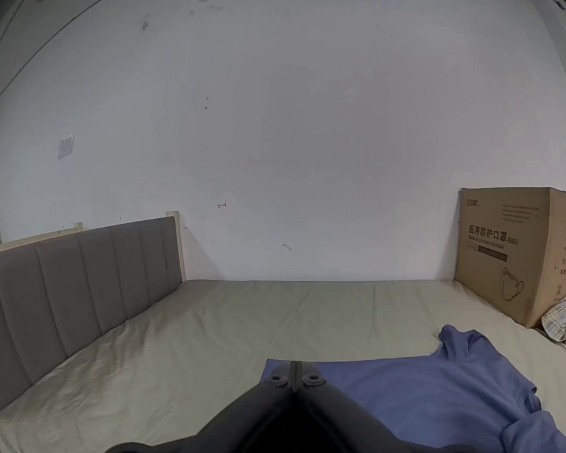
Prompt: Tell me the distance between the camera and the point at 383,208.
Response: The range from the camera to the point at 383,208 is 1.119 metres.

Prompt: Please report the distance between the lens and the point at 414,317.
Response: The point at 414,317 has a depth from the camera of 0.704 metres.

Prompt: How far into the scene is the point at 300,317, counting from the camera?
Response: The distance between the lens and the point at 300,317 is 0.773 metres.

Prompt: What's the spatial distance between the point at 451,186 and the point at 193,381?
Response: distance from the point at 451,186 to the point at 193,381 is roughly 1.367 metres

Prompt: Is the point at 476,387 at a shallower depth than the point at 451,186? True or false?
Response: true

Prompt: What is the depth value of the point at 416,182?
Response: The point at 416,182 sits 1.081 metres from the camera.

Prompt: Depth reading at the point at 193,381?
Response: The point at 193,381 lies at roughly 0.447 metres from the camera.

